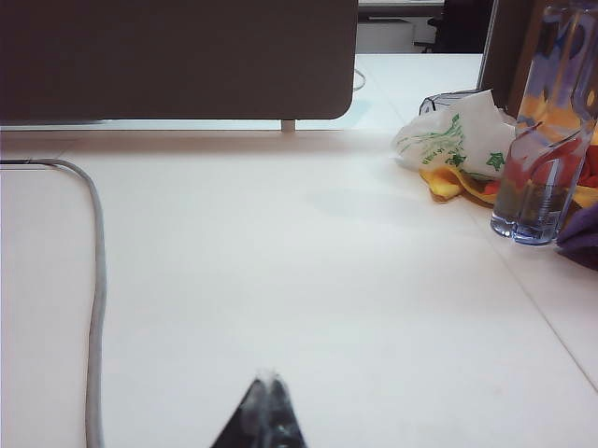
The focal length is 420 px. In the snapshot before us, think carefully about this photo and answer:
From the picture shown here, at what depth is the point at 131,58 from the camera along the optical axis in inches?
24.48

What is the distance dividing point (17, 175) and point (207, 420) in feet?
1.512

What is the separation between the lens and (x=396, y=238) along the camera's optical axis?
424mm

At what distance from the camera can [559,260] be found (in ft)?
1.288

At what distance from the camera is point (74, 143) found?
2.122 feet

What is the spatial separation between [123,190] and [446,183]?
0.384 m

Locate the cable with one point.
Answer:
(100, 280)

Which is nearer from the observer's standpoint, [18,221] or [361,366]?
[361,366]

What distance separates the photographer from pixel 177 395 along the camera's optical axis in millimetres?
265

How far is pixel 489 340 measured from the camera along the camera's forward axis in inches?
12.08

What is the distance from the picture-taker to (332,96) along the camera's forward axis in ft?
2.186

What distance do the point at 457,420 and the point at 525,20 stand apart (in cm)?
59.1

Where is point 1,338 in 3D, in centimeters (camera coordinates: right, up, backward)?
(-21.6, -8.3, -30.3)

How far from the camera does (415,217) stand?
0.462 meters

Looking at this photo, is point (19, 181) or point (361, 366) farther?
point (19, 181)

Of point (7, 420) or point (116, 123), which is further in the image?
point (116, 123)

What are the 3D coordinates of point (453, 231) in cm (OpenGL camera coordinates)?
(15.3, -0.9, -43.6)

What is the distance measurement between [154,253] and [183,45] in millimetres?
360
